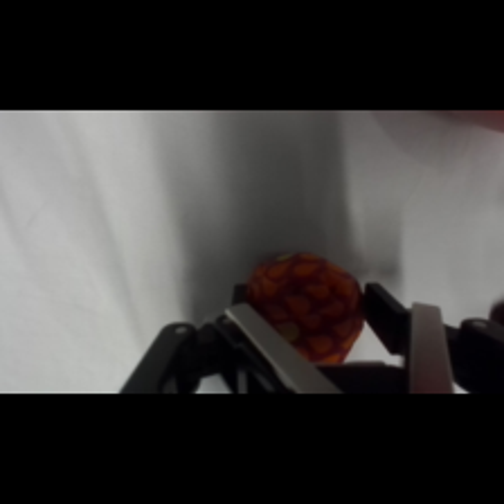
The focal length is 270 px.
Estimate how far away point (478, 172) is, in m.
0.164
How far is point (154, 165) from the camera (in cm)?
16.0
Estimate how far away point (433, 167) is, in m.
0.163
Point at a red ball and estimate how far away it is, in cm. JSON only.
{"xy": [307, 307], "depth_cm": 13.3}
